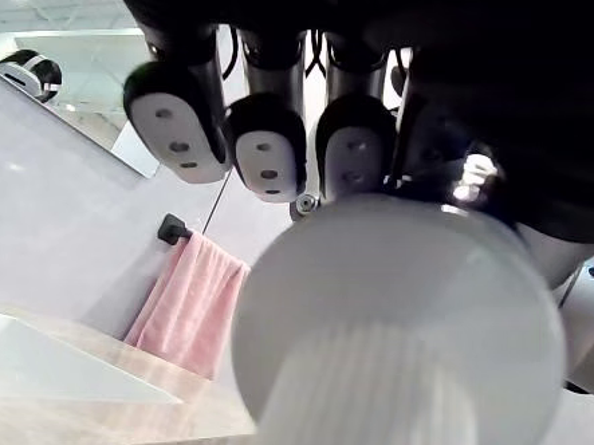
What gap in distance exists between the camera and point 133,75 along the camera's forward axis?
93 millimetres

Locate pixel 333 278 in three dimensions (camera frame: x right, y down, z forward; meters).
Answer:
(0.006, 0.009, 0.068)

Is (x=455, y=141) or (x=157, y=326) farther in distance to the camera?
(x=157, y=326)

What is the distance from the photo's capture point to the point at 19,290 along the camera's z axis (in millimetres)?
638

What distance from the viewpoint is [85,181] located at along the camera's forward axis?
2.265ft

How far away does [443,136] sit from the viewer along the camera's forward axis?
0.282 feet

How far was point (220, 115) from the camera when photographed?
0.105 meters

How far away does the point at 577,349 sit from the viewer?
4.87 inches

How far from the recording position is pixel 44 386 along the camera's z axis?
19.48 inches

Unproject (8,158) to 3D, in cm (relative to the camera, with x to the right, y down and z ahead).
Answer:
(-39.4, -8.9, 58.6)

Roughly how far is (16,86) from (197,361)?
2.047 ft

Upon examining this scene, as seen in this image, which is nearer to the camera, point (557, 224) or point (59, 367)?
point (557, 224)

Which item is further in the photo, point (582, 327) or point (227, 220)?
point (227, 220)

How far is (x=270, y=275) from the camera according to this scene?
7.6 centimetres

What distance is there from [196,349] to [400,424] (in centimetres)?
93.2

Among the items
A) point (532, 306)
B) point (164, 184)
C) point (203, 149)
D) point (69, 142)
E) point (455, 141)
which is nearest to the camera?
point (532, 306)

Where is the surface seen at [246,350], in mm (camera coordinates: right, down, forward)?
(-9, 23, 75)

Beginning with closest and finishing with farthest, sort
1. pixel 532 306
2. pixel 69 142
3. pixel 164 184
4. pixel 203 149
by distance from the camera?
pixel 532 306 < pixel 203 149 < pixel 69 142 < pixel 164 184

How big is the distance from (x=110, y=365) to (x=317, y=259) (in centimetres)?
50.3

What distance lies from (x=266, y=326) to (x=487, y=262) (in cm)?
3.9

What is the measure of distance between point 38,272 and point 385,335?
0.725m

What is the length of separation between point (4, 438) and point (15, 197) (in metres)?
0.499

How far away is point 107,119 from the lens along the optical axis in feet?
2.284
